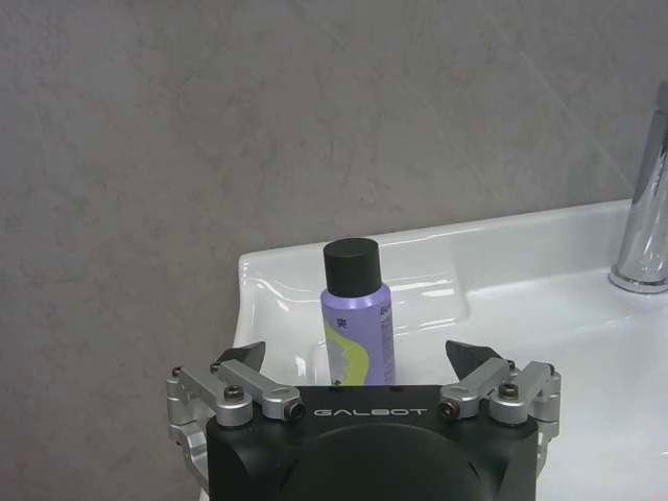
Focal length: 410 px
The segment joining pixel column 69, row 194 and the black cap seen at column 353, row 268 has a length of 29.8 centimetres.
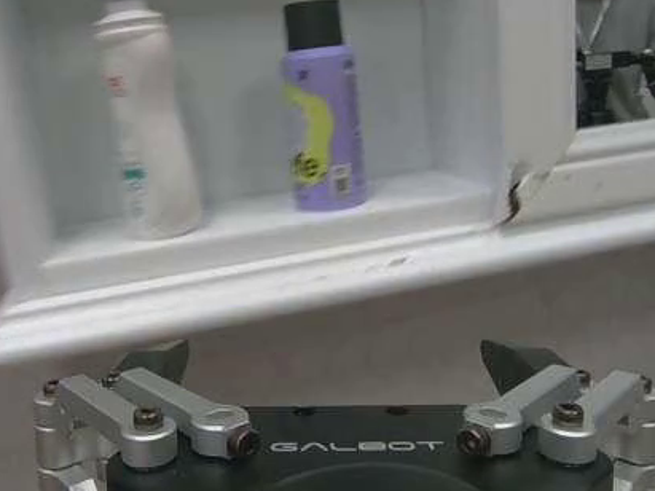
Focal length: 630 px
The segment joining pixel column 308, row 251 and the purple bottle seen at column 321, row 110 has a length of 8.5 centimetres.
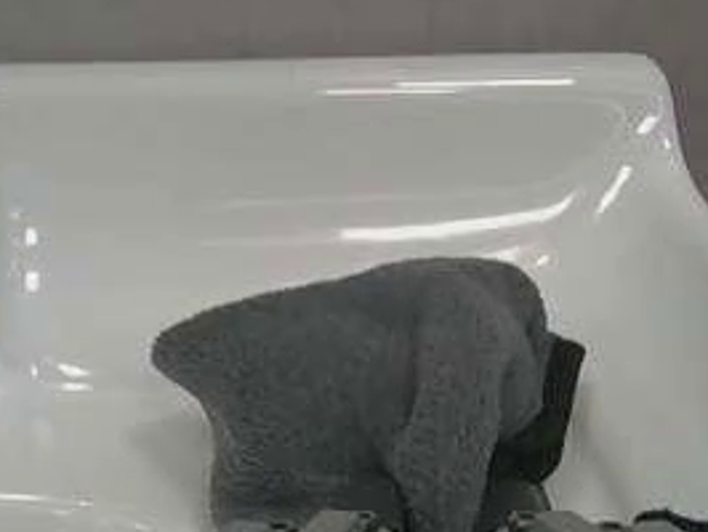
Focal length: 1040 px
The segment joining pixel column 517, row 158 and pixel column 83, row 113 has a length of 13.7 centimetres.
